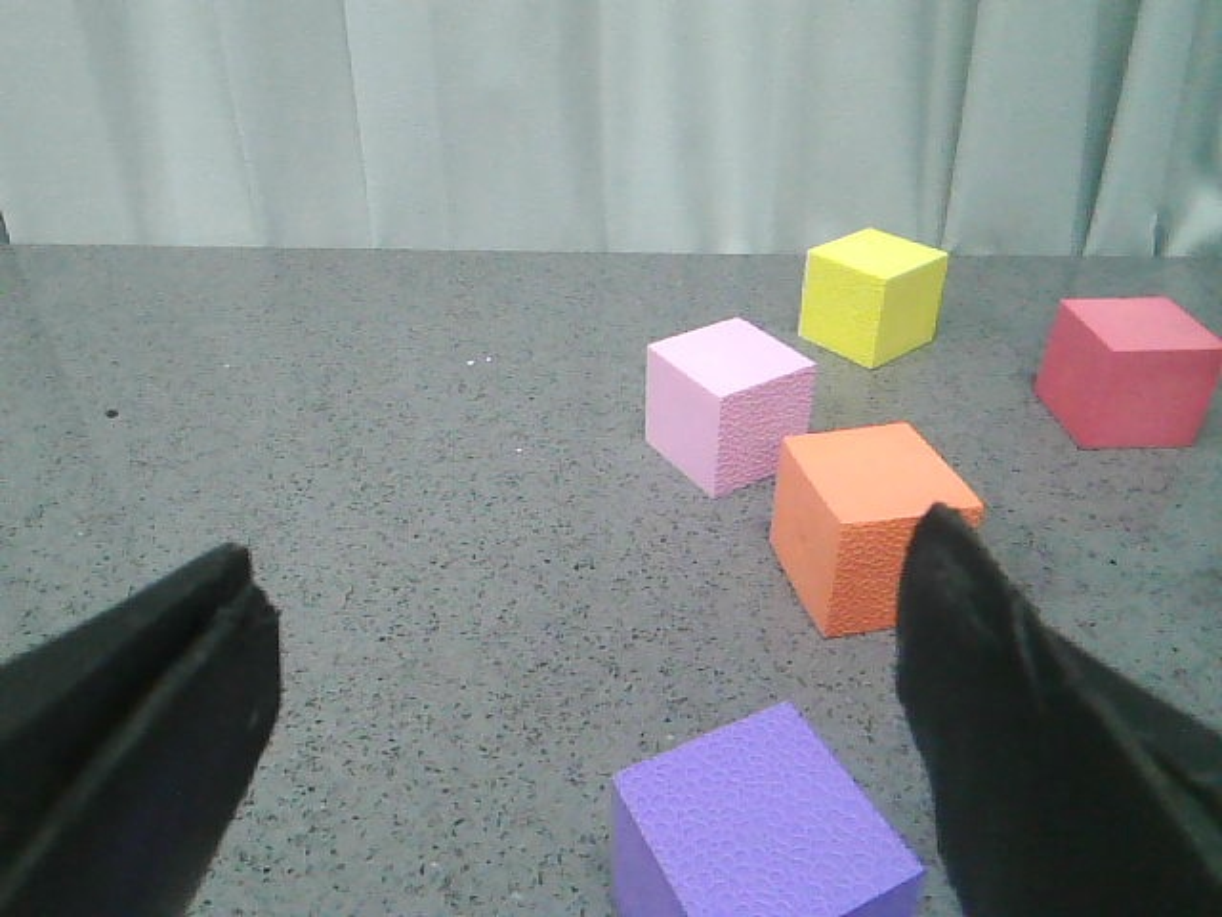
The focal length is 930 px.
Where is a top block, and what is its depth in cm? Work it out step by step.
Pixel: (871, 285)
Edges: (805, 286), (938, 311)
Size in pixels = sqrt((938 - 805)^2 + (311 - 286)^2) = 135 px
Physical size ≈ 8.5 cm
Distance = focal length * physical size / size in pixels = 930 * 8.5 / 135 = 58.6 cm
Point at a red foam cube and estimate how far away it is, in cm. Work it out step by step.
Pixel: (1131, 371)
Edges: (1126, 299), (1130, 446)
Size in pixels = sqrt((1130 - 1126)^2 + (446 - 299)^2) = 147 px
Physical size ≈ 8.0 cm
Distance = focal length * physical size / size in pixels = 930 * 8.0 / 147 = 50.6 cm
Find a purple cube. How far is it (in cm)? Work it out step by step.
Pixel: (745, 822)
Edges: (613, 810), (873, 810)
Size in pixels = 873 - 613 = 260 px
Physical size ≈ 6.9 cm
Distance = focal length * physical size / size in pixels = 930 * 6.9 / 260 = 24.7 cm
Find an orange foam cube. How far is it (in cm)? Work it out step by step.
Pixel: (854, 488)
Edges: (790, 580), (927, 444)
Size in pixels = sqrt((927 - 790)^2 + (580 - 444)^2) = 193 px
Physical size ≈ 8.1 cm
Distance = focal length * physical size / size in pixels = 930 * 8.1 / 193 = 39.0 cm
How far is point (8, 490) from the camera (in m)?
0.474
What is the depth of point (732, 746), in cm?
26.9
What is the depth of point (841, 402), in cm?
54.4
